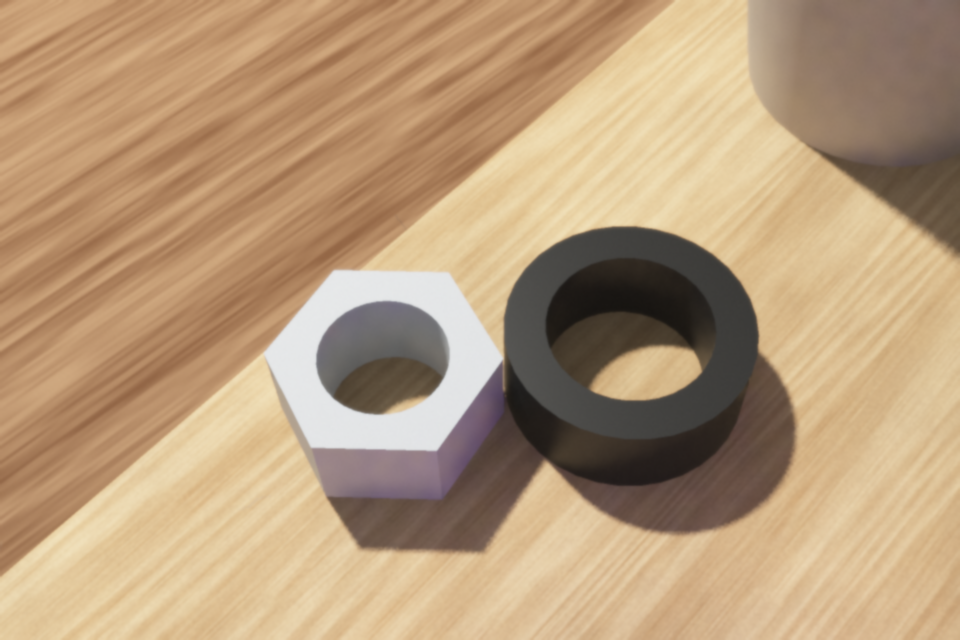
distance camera to the surface at [351, 367]: 9.7 inches.
the surface at [635, 214] observed depth: 10.6 inches.
the nut at [366, 334]–the surface at [303, 370] distance: 0.8 inches.
distance camera to the nut at [366, 334]: 9.5 inches.
the surface at [322, 378] to the surface at [820, 87] straight line: 4.8 inches.
nearer the camera, the surface at [820, 87] or the surface at [303, 370]: The surface at [303, 370].
